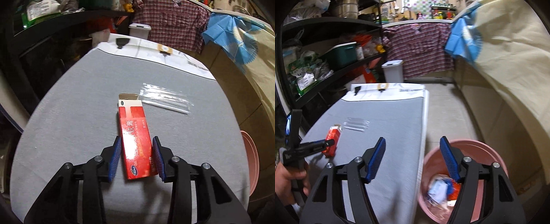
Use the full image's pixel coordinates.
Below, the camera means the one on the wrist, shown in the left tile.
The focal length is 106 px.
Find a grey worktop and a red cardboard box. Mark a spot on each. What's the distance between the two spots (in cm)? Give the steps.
Grey worktop: pixel (69, 120), depth: about 13.9 cm
Red cardboard box: pixel (135, 136), depth: about 12.3 cm
Difference in the image plane: about 10.5 cm
Depth difference = 13.9 - 12.3 = 1.6 cm
Straight-line distance = sqrt(difference in the image plane^2 + depth difference^2) = sqrt(10.5^2 + 1.6^2) = 10.6 cm
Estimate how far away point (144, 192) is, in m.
0.10
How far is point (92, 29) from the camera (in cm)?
40.5
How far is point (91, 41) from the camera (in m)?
0.41
